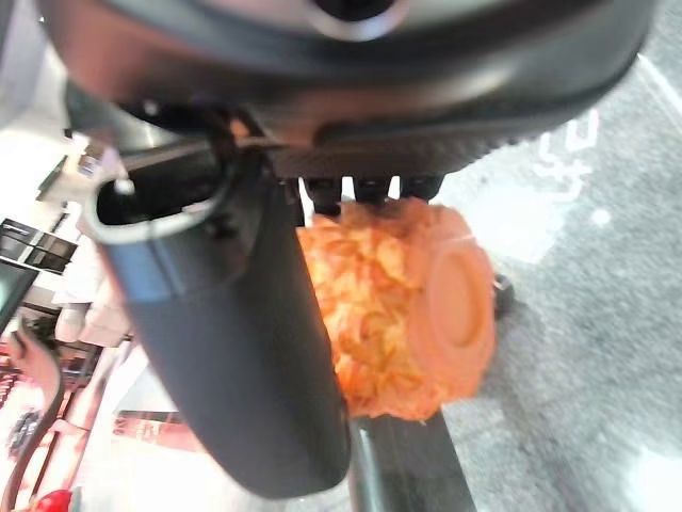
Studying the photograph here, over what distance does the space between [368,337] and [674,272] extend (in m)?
0.514

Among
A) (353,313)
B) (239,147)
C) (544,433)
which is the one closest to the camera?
(239,147)

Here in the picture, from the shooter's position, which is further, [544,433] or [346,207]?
[544,433]

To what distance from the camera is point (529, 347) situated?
0.481m

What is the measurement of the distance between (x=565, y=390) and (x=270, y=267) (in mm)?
516

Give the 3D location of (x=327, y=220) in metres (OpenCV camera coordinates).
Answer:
(-0.004, -0.015, 0.106)

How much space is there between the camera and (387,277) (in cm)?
9.0

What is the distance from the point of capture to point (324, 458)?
3.04 inches

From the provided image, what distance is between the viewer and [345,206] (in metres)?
0.105

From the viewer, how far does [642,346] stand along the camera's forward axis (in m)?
0.393

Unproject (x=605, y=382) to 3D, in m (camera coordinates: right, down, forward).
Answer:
(0.335, 0.148, 0.403)

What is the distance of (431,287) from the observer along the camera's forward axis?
3.56 inches

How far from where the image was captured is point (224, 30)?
0.132 ft

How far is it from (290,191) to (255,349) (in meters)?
0.053

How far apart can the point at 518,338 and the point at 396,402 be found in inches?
18.96

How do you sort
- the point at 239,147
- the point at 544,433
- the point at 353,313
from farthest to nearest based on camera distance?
1. the point at 544,433
2. the point at 353,313
3. the point at 239,147

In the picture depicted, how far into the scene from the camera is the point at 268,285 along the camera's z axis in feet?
0.172

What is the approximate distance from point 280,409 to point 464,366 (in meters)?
0.061

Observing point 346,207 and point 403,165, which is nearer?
point 403,165

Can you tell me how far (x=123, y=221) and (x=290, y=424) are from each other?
0.047 metres

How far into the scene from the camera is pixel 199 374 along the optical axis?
0.052 metres

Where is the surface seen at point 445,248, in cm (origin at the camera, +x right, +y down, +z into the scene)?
(3.2, -0.5, 9.5)

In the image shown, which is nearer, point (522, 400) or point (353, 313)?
point (353, 313)
